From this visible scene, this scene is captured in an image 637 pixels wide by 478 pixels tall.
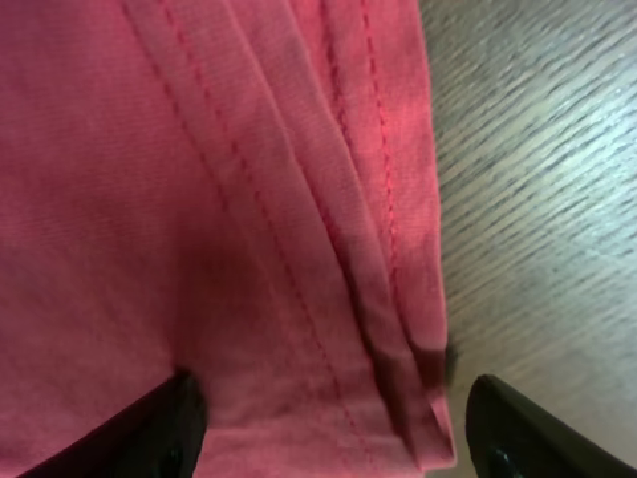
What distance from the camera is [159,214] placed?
0.078 metres

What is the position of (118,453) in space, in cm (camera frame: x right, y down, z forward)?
(-2.8, 3.0, 6.2)

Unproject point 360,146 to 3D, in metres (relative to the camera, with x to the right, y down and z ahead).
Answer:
(0.007, -0.016, 0.074)

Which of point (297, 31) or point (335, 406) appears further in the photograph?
point (335, 406)

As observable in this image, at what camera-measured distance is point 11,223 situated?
0.077 m

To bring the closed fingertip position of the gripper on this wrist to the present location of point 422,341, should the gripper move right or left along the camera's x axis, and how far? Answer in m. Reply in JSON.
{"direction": "right", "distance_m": 0.019}

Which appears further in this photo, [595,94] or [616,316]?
[616,316]

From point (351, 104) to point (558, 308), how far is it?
0.213ft

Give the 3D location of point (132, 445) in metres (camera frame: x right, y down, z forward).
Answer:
(-0.028, 0.031, 0.065)

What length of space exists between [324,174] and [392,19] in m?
0.027

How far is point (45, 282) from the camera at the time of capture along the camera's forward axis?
82mm

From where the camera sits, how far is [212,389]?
0.307 ft

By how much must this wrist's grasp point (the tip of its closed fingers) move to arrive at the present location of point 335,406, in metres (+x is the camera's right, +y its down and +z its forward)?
(0.001, 0.002, 0.000)

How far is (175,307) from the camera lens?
0.282ft

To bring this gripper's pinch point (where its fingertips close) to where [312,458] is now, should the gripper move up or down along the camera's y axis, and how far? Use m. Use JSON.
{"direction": "down", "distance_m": 0.019}

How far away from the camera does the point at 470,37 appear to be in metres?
0.068

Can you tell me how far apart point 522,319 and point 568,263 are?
1.6cm

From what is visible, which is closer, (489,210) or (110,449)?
(110,449)

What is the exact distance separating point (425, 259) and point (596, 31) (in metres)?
0.048

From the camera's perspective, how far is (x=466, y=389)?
4.04 inches

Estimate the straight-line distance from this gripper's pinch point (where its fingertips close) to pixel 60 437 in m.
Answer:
0.062

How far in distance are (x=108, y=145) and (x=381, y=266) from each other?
5.2 centimetres

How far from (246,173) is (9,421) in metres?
0.078

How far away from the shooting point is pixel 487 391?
84mm

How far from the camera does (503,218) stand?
8.3 centimetres
